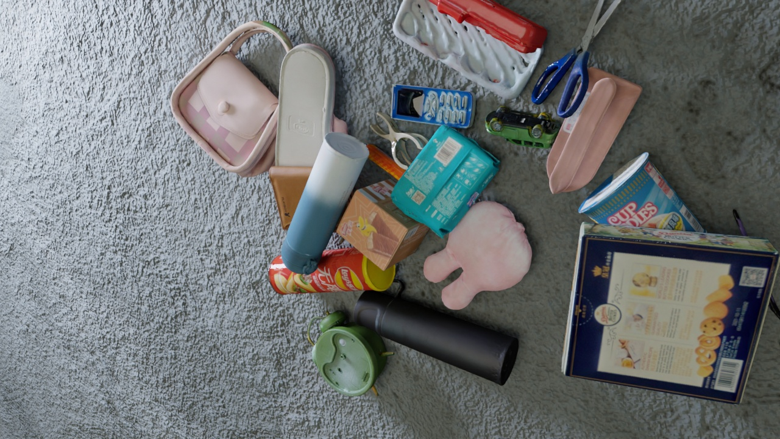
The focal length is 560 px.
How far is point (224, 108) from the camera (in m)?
0.85
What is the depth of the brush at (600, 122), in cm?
64.8
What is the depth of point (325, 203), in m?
0.76
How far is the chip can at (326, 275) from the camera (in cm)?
88.8
